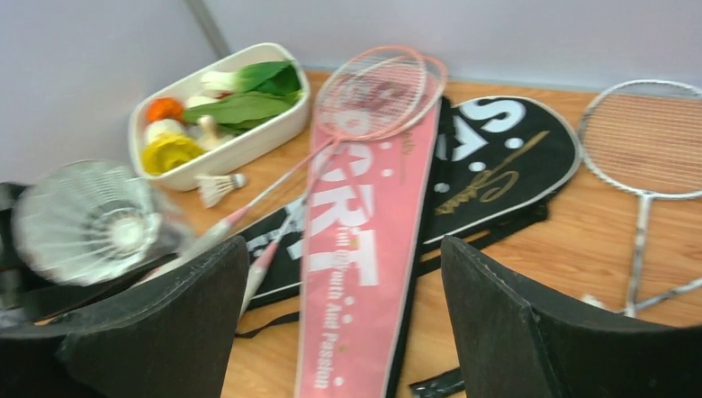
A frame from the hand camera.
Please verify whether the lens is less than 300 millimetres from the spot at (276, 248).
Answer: no
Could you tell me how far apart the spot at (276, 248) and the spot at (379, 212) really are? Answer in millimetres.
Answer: about 171 millimetres
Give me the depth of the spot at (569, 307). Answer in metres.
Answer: about 0.079 metres
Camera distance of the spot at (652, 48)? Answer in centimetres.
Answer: about 59.7 centimetres
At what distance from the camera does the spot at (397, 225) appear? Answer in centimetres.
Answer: about 56.6 centimetres
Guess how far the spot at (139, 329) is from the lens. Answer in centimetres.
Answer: about 7.2 centimetres
